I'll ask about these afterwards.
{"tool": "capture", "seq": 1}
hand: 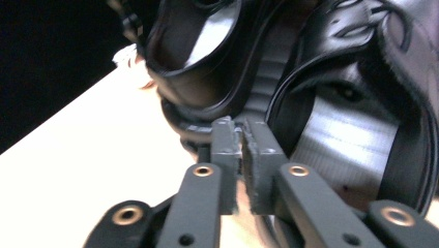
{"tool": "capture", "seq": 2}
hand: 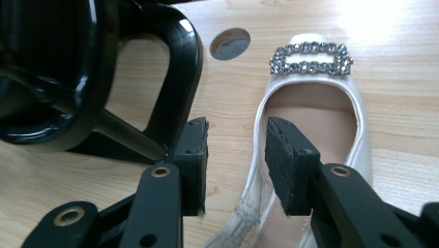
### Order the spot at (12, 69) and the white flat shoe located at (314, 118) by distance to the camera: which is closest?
The spot at (12, 69)

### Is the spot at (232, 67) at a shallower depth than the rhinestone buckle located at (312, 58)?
No

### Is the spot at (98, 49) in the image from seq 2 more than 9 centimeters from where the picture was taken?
Yes

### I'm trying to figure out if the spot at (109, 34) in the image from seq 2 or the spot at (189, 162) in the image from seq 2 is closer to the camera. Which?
The spot at (189, 162) in the image from seq 2

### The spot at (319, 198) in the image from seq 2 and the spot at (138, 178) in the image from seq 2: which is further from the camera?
The spot at (138, 178) in the image from seq 2

